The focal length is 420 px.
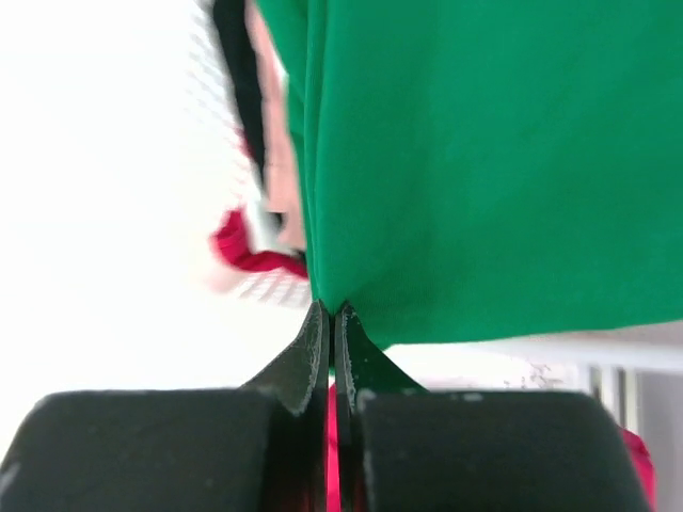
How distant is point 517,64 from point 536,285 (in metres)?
0.099

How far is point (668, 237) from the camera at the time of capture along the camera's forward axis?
0.642 ft

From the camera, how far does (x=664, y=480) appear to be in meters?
0.297

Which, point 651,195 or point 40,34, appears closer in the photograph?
point 651,195

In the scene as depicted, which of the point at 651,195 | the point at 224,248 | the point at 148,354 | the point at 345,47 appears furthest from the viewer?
the point at 148,354

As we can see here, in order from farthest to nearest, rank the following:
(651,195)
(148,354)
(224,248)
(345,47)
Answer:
(148,354)
(224,248)
(651,195)
(345,47)

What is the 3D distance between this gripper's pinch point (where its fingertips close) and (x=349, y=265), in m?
0.026

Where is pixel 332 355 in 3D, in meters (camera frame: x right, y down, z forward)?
(-0.002, 0.024, 0.102)

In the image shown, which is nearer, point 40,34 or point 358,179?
point 358,179

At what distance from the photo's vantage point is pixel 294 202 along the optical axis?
0.228m

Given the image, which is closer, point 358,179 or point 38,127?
point 358,179

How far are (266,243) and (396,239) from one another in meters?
0.112

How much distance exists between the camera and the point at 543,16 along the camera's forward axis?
169 mm

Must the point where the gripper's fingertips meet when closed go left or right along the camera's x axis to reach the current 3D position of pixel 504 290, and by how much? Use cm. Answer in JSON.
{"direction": "right", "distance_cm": 8.0}

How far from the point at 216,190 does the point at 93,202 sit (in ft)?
0.317

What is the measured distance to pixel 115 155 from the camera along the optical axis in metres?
0.325

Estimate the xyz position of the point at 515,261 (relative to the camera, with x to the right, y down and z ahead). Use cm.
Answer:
(8.3, 0.2, 19.5)

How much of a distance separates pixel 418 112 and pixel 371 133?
2.4 centimetres

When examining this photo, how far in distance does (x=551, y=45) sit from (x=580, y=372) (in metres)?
0.241

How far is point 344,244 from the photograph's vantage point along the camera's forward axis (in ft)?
0.550

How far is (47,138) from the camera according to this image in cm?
32.7

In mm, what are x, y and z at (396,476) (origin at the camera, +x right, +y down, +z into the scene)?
(4, 16, 30)

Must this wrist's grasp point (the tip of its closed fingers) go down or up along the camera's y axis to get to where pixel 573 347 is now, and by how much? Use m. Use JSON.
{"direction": "down", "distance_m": 0.024}

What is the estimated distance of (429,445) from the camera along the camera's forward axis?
0.103ft

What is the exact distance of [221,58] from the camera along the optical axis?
24.4cm

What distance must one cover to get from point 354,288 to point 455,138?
0.260 feet

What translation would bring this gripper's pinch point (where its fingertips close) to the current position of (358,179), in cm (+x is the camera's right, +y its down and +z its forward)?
(1.0, -5.2, 2.2)
